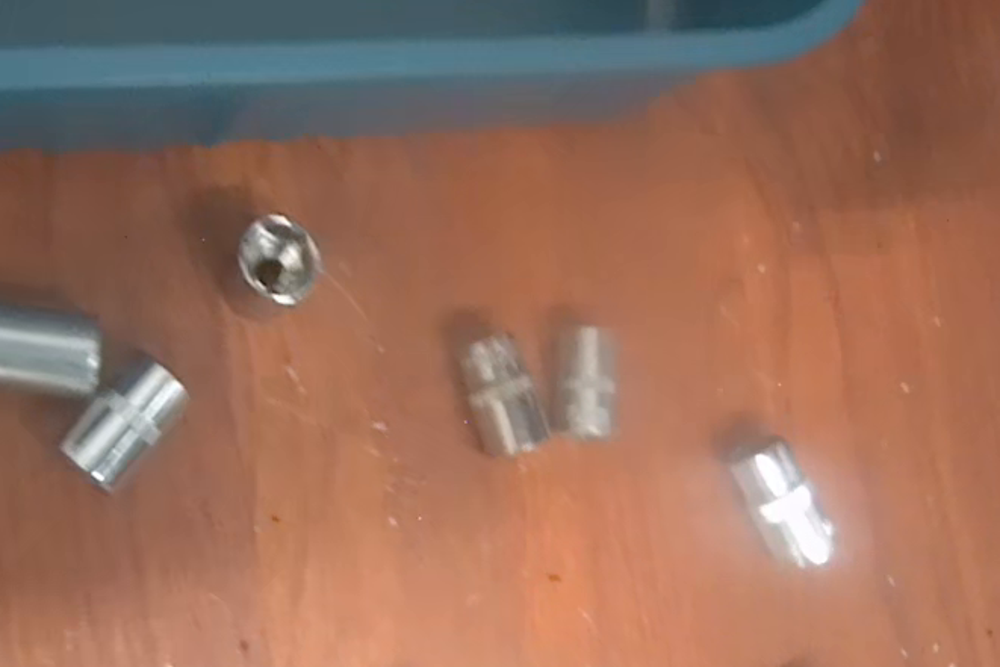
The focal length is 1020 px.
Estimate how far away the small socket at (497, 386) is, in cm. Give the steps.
Physical span ~ 2.7 cm
Endpoints: (479, 338), (522, 453)
Span in the image = sqrt((522 - 479)**2 + (453 - 338)**2) = 123 px
Distance = focal length * physical span / span in the image = 1020 * 2.7 / 123 = 22.4 cm
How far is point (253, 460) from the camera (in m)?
0.224
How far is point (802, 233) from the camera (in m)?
0.284
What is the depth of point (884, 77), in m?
0.301
